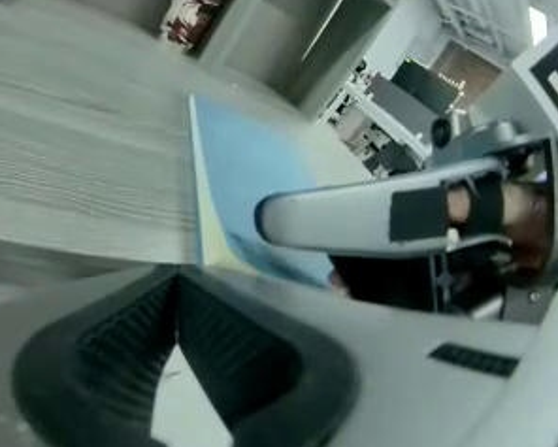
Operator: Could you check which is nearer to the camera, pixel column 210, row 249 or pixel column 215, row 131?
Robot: pixel column 210, row 249
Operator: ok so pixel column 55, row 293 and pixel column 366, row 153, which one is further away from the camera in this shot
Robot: pixel column 366, row 153
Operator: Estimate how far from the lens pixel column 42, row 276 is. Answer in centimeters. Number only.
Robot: 10.2
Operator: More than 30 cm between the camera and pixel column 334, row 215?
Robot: no
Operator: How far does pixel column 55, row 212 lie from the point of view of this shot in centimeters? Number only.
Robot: 10.5
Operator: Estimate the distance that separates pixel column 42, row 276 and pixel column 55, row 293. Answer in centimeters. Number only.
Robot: 4.6
